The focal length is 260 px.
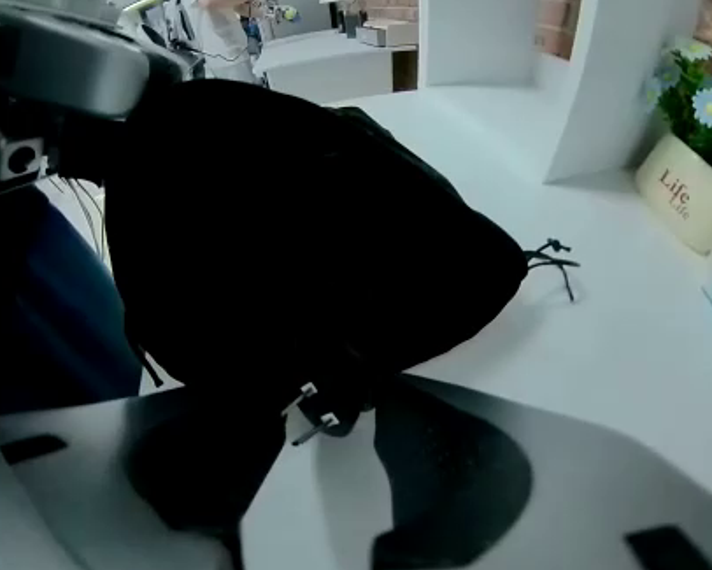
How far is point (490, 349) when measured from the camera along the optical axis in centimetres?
15.1

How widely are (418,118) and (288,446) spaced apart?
373mm

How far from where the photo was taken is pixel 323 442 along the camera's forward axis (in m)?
0.134

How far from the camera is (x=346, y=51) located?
2.373 feet

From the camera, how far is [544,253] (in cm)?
18.0

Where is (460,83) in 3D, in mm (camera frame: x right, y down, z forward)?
(182, -327, 351)

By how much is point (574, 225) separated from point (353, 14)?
135.6cm

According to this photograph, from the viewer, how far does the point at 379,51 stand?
719 mm

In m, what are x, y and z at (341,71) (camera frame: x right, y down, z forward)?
(-0.043, -0.754, 0.755)

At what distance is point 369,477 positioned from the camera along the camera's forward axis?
123mm

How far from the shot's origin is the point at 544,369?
141mm

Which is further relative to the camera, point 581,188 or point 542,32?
point 542,32

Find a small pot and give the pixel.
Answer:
[690, 195]

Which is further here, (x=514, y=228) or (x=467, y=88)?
(x=467, y=88)

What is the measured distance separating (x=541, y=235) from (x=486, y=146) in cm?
13.5

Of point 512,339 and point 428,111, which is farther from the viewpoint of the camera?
point 428,111

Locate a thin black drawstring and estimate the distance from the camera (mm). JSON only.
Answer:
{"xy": [553, 260], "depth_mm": 175}

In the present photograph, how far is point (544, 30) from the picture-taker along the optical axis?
30.1 centimetres

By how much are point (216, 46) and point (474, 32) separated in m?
1.392
